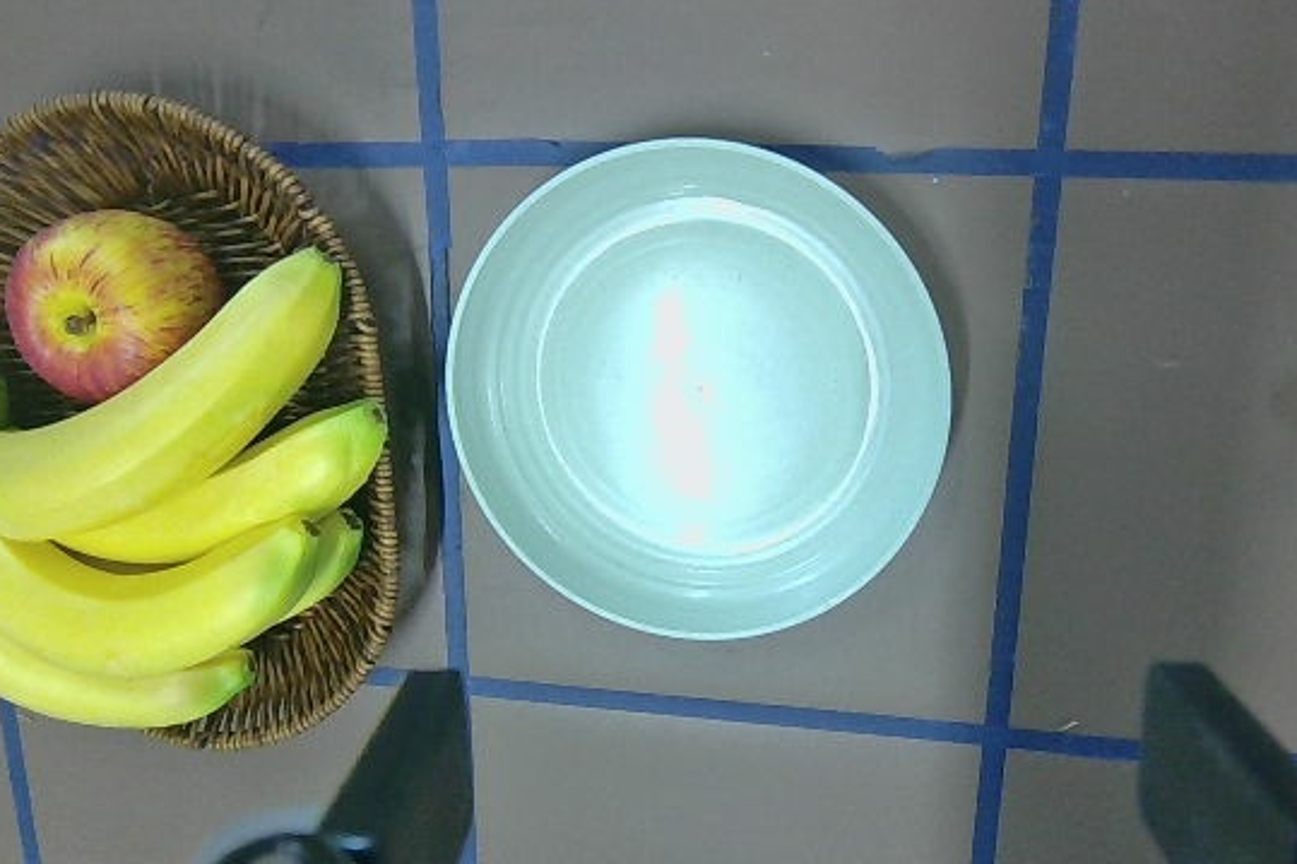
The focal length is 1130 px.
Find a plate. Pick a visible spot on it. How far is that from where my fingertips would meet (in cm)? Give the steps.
Where the fingertips would meet: at (802, 691), depth ~ 15.9 cm
Plate: at (699, 391), depth ~ 45.1 cm
Ahead = object depth - fingertip depth = 45.1 - 15.9 = 29.2 cm
Right of the fingertips ~ -2.0 cm
Down from the fingertips ~ -4.9 cm
Straight-line distance = sqrt(ahead**2 + right**2 + down**2) = sqrt(29.2**2 + (-2.0)**2 + (-4.9)**2) = 29.7 cm
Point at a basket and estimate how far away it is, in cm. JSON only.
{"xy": [102, 150], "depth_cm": 44.8}
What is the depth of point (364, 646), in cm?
47.5
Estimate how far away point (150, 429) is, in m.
0.404
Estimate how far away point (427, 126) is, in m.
0.449
